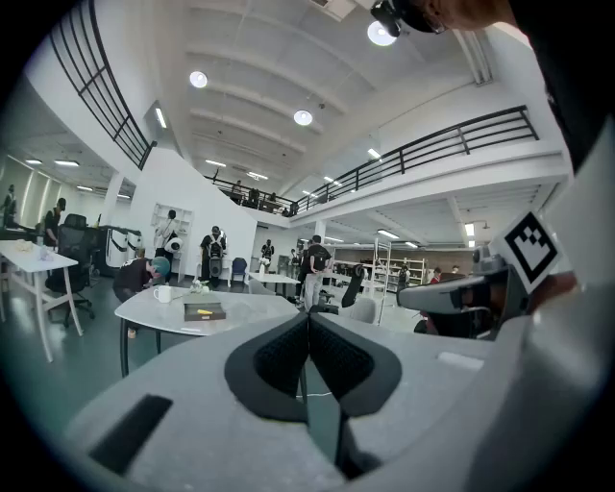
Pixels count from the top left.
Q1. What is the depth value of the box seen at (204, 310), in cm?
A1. Around 73.0 centimetres

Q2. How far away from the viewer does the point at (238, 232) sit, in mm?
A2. Around 4298 millimetres

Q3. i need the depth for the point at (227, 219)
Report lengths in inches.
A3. Around 161.2 inches

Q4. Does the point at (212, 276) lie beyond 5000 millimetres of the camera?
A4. No

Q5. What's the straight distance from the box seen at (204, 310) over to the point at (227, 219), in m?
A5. Around 4.002 metres

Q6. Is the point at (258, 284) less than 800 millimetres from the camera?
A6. No

